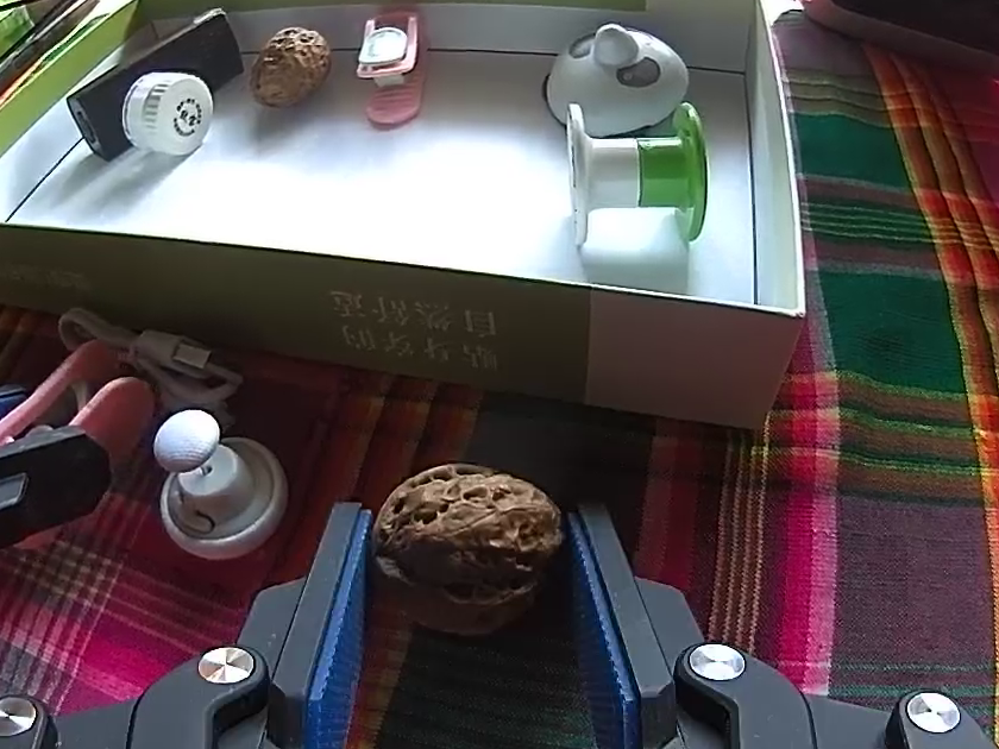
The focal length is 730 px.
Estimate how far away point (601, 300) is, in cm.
12.2
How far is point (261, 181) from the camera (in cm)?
21.2
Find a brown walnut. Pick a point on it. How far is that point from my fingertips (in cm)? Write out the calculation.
Where the fingertips would meet: at (467, 542), depth ≈ 12.9 cm
Brown walnut: at (467, 555), depth ≈ 10.4 cm
Ahead = object depth - fingertip depth = 10.4 - 12.9 = -2.5 cm
Right of the fingertips ≈ 0.0 cm
Down from the fingertips ≈ -0.5 cm
Straight-line distance = √(ahead² + right² + down²) = √((-2.5)² + 0.0² + (-0.5)²) = 2.5 cm
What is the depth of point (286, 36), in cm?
22.5
